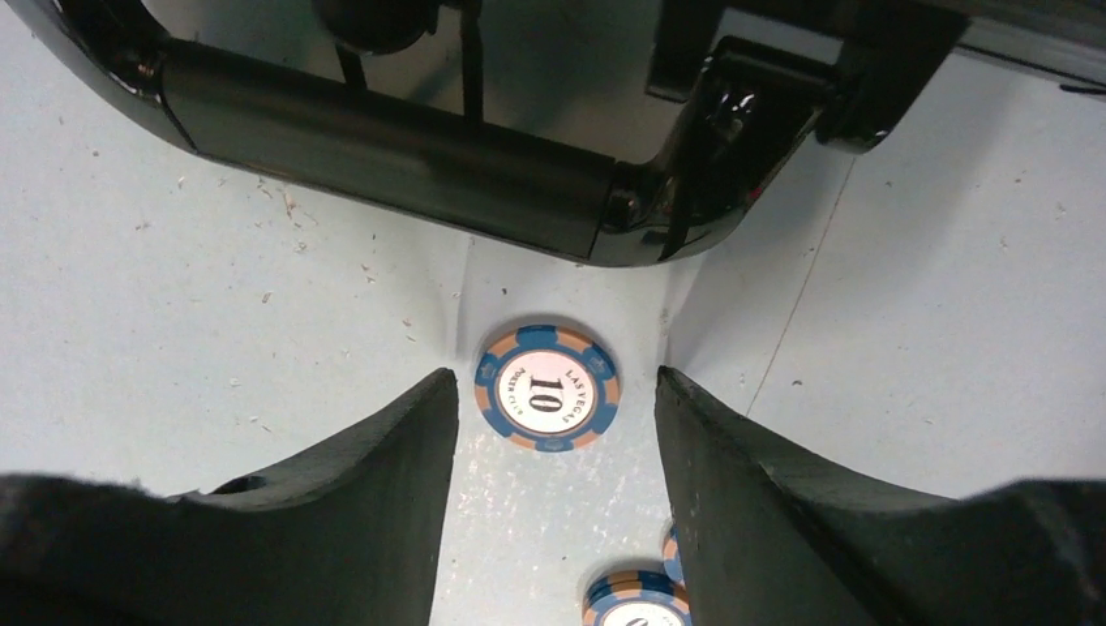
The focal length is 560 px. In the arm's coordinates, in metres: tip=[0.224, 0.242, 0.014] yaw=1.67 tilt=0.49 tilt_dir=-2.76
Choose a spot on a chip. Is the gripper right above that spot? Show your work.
Chip: pixel (547, 377)
Going straight down, the gripper lands at: (557, 373)
Offset right in the picture ~ -0.003 m
Offset up in the picture ~ -0.002 m
Picture right, in the arm's axes = (cos(yaw), sin(yaw)) = (cos(1.67), sin(1.67)) = (-0.099, 0.995)
Picture up, in the arm's axes = (-sin(yaw), cos(yaw)) = (-0.995, -0.099)
Move = offset right * picture right + offset up * picture up = -0.003 * (-0.099, 0.995) + (-0.002) * (-0.995, -0.099) = (0.002, -0.003) m
Target = tip + move = (0.224, 0.242) + (0.002, -0.003) = (0.226, 0.239) m
Length of the move = sqrt(0.002**2 + (-0.003)**2) = 0.004 m
Lined up (within 0.02 m)? 0.004 < 0.02, so yes
